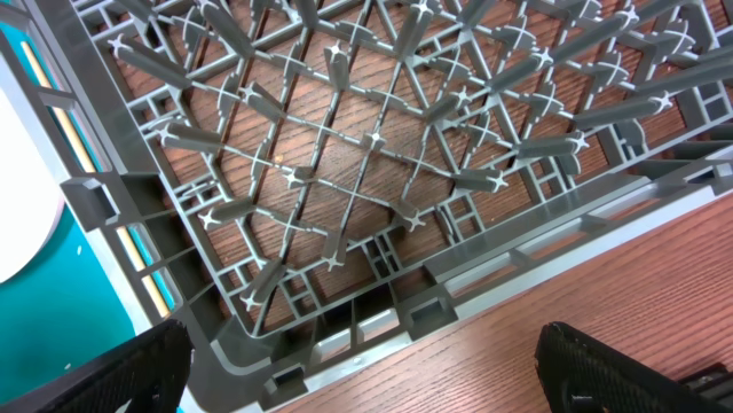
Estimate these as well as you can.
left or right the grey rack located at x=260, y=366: left
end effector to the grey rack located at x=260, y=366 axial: 10.8cm
